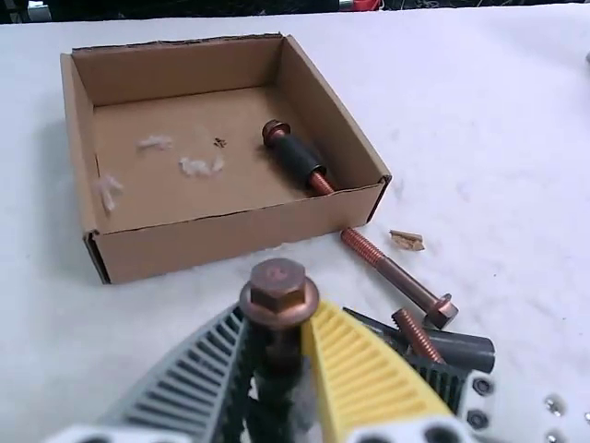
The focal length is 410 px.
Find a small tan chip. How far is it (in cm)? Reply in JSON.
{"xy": [406, 241], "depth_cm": 25.1}
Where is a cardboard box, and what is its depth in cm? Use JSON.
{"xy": [230, 227], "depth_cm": 22.0}
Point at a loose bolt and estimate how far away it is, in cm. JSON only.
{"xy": [392, 274], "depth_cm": 23.0}
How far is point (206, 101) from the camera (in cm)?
31.9
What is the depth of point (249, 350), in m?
0.11
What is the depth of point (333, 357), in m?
0.10
